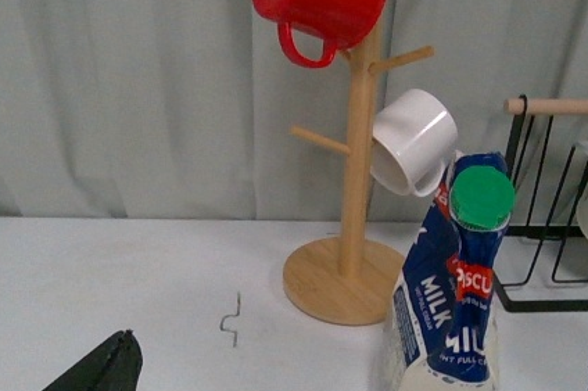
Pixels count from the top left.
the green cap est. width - 0.03 metres
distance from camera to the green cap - 0.27 metres
